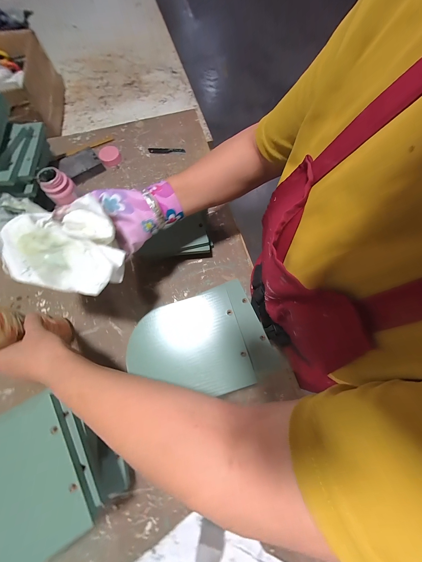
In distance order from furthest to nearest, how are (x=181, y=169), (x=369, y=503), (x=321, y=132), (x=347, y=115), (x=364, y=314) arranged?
(x=181, y=169) > (x=321, y=132) > (x=347, y=115) > (x=364, y=314) > (x=369, y=503)

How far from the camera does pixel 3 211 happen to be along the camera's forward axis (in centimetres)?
41.4

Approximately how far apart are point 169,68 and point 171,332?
82.8 centimetres

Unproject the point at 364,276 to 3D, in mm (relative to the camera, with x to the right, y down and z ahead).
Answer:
(116, -3, 157)

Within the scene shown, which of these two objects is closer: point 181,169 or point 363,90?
point 363,90

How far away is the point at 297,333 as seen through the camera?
0.235 meters

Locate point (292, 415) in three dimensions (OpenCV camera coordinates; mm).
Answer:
(51, 84, 129)

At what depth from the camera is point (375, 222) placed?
0.526ft

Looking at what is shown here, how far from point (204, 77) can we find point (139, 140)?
193.1 cm

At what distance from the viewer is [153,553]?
29.3 cm

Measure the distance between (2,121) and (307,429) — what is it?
25.41 inches

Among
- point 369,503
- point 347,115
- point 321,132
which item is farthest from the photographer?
point 321,132

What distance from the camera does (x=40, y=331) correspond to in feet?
0.857

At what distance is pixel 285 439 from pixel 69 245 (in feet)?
0.955

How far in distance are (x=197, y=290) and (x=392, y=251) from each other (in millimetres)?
321

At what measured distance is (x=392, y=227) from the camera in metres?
0.147

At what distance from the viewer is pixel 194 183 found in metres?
0.306

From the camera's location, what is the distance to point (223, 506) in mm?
123

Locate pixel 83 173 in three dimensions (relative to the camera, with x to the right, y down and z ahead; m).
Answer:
(-0.309, -0.262, 0.501)

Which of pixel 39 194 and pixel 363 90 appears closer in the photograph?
pixel 363 90

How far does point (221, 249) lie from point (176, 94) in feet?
1.750

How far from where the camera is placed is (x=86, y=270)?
253 millimetres

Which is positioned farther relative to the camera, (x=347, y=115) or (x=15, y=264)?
(x=15, y=264)
